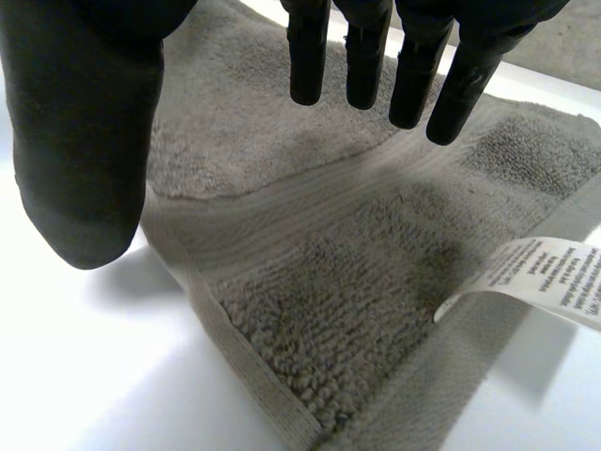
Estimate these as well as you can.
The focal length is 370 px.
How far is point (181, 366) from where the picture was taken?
The distance from the camera to point (181, 366) is 18.4 centimetres.
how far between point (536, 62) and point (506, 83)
Point (506, 83) lies at a distance from point (536, 62) of about 12.7 centimetres.
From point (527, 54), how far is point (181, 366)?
The distance separating point (527, 54) and point (181, 366) is roughly 67.2 centimetres.
